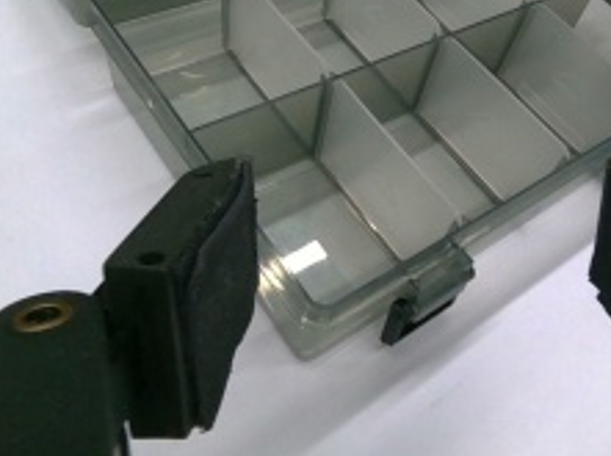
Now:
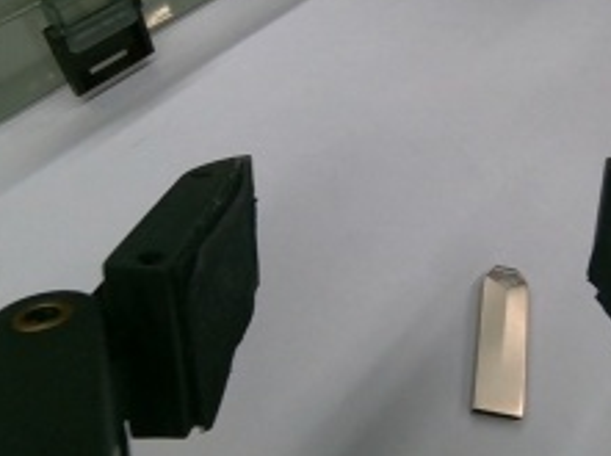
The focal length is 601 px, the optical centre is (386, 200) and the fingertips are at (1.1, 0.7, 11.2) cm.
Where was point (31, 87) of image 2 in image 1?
[350, 331]
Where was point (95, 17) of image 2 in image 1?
[442, 293]
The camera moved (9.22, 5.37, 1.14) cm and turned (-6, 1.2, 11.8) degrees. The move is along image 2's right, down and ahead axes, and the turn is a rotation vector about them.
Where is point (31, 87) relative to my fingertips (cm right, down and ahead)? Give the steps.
Same point in image 1: (350, 331)
Lens distortion: small
Corrected for the turn = (350, 331) rotated by (6, -1.2, -11.8) degrees = (359, 273)
Disparity in x = 359 − 31 = 328 px
Pixels from centre = 359 − 386 = -27 px
Depth = (focal length × move right − pixels from centre × move ahead) / disparity = (601 × 9.22 − (-27) × 1.14) / 328 = (5541.22 − (-30.78)) / 328 = 5572 / 328 = 17.0 cm
Right of the camera = (x − centre x) × depth / focal length = (31 − 386) × 17.0 / 601 = -10.0 cm
Down from the camera = (y − centre y) × depth / focal length = (87 − 200) × 17.0 / 601 = -3.2 cm
Offset = (right, down, depth) − fingertips = (-10.0, -3.2, 17.0) − (1.1, 0.7, 11.2) = (-11.1, -3.9, 5.8) cm
Is that point where the fingertips would close? no
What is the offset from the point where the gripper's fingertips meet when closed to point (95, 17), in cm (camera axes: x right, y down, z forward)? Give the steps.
Same point in image 1: (442, 293)
Lens distortion: small
Corrected for the turn = (442, 293) rotated by (6, -1.2, -11.8) degrees = (440, 218)
Disparity in x = 440 − 95 = 345 px
Pixels from centre = 440 − 386 = 54 px
Depth = (focal length × move right − pixels from centre × move ahead) / disparity = (601 × 9.22 − 54 × 1.14) / 345 = (5541.22 − 61.56) / 345 = 5479.66 / 345 = 15.9 cm
Right of the camera = (x − centre x) × depth / focal length = (95 − 386) × 15.9 / 601 = -7.7 cm
Down from the camera = (y − centre y) × depth / focal length = (17 − 200) × 15.9 / 601 = -4.8 cm
Offset = (right, down, depth) − fingertips = (-7.7, -4.8, 15.9) − (1.1, 0.7, 11.2) = (-8.8, -5.5, 4.7) cm
Is that point where the fingertips would close? no
